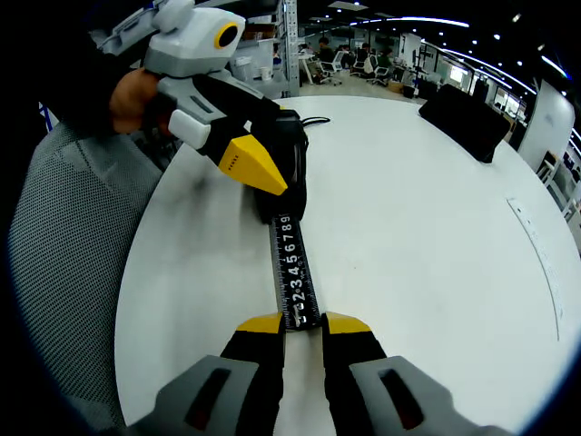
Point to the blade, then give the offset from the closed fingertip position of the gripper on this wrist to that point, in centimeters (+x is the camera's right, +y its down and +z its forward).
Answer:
[295,273], offset (-0.5, -2.6, 0.5)

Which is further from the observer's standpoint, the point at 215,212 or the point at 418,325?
the point at 215,212

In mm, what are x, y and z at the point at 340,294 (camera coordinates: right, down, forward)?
(33, 54, 134)

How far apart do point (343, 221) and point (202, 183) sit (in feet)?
0.588

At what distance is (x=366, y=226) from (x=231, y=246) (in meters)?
0.125

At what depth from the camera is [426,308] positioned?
0.118 m

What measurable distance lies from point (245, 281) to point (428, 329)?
0.153m

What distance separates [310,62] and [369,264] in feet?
15.210

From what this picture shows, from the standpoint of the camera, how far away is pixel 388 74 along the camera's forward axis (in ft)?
10.635

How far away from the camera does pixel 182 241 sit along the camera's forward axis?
0.560 feet

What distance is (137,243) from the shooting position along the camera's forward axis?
0.559 ft

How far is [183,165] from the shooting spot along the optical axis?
0.262 metres

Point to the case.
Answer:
(283,173)

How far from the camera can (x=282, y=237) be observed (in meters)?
0.149

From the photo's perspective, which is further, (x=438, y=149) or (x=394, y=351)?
(x=438, y=149)

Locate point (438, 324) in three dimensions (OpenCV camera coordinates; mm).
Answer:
(114, 82, 107)

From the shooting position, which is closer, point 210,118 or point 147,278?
point 210,118

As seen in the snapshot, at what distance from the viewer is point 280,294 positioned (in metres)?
0.121

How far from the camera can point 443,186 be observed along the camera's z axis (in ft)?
0.670
